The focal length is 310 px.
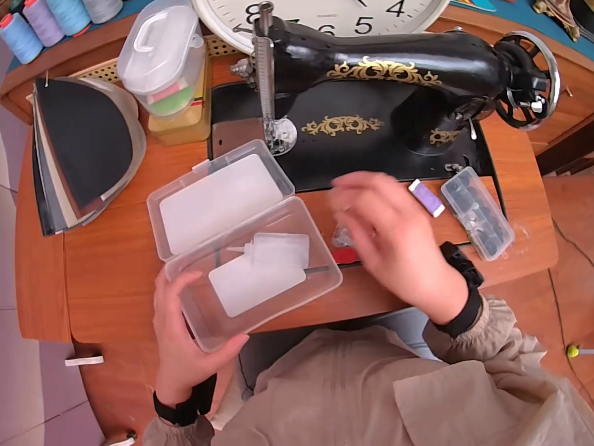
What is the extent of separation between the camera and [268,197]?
1.151ft

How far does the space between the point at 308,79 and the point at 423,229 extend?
0.178m

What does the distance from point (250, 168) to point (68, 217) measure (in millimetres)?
242

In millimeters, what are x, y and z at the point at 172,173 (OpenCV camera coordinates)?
(-167, -67, 381)

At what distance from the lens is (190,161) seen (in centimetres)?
38.7

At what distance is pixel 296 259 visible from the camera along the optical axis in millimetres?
362

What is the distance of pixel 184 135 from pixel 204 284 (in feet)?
0.624

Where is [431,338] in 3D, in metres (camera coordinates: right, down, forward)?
(0.159, 0.136, 0.317)

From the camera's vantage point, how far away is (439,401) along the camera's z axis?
18.9 cm

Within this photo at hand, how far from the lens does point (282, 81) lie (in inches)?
10.74

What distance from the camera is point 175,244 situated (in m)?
0.334

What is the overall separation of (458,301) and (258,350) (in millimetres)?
390

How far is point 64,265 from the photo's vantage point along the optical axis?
0.348 m

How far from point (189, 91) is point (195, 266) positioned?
0.729 feet

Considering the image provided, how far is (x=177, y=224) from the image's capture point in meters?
0.347

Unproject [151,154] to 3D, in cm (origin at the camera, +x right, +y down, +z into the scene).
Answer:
(-20.7, -9.8, 39.1)

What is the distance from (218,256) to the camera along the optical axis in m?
0.367

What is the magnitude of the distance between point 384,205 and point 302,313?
0.578ft
